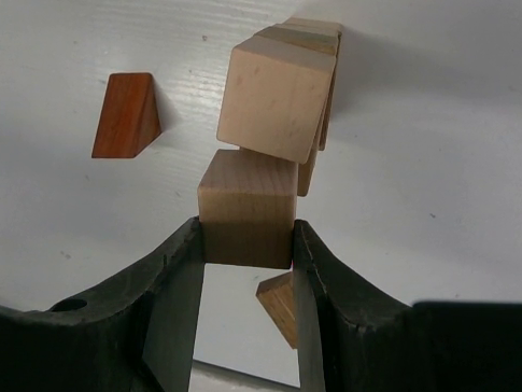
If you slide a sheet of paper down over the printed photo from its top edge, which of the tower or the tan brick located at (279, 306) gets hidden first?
the tower
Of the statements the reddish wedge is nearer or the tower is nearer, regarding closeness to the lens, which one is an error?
the reddish wedge is nearer
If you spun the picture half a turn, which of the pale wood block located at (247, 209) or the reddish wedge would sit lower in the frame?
the reddish wedge
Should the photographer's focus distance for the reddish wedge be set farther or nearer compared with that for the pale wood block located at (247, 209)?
farther
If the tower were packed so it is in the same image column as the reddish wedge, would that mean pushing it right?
no
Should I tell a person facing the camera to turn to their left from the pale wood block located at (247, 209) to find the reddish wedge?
no
